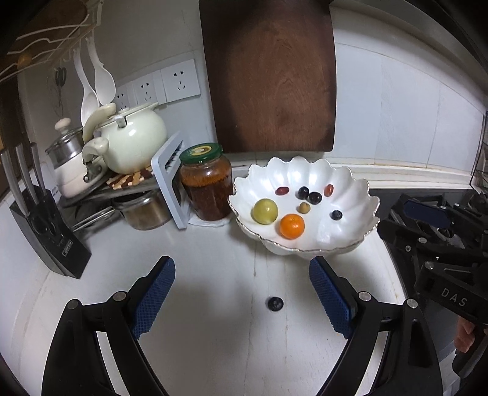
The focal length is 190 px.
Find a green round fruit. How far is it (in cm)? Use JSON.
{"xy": [264, 211], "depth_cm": 33.7}
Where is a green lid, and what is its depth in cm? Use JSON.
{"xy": [202, 154], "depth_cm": 31.8}
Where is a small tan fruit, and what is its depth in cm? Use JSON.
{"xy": [304, 208], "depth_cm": 35.8}
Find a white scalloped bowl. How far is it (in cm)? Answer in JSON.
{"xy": [345, 180], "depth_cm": 37.6}
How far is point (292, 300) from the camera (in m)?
0.243
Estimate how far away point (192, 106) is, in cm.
38.3
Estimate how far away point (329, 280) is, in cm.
8.4
